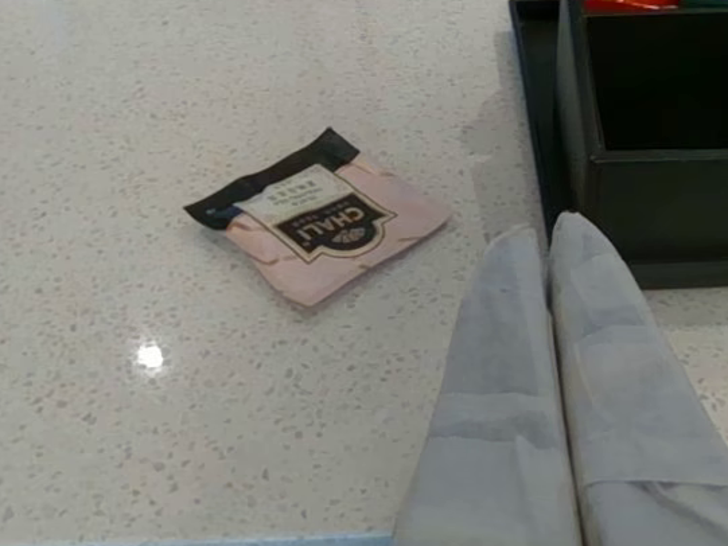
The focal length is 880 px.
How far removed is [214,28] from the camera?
546 millimetres

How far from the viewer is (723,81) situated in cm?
34.9

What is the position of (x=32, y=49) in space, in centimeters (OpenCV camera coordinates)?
(-19.3, -13.2, 54.7)

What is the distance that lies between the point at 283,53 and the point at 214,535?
308 mm

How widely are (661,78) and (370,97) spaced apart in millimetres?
170

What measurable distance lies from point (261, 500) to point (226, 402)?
4.7cm

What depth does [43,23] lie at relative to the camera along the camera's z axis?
568mm

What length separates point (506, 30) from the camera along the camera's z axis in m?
0.500

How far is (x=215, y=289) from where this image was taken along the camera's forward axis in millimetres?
381

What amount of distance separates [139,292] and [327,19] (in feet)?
0.772

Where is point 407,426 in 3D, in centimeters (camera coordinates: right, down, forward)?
(1.6, 5.5, 31.4)

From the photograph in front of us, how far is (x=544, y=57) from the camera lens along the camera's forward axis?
1.506 ft

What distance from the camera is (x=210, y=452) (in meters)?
0.321

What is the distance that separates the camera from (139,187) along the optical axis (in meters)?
0.441

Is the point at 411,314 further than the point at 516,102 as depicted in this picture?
No

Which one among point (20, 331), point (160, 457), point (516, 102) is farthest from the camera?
point (516, 102)

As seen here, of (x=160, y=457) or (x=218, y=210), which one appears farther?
(x=218, y=210)

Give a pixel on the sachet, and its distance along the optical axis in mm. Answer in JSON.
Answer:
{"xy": [318, 219], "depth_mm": 392}
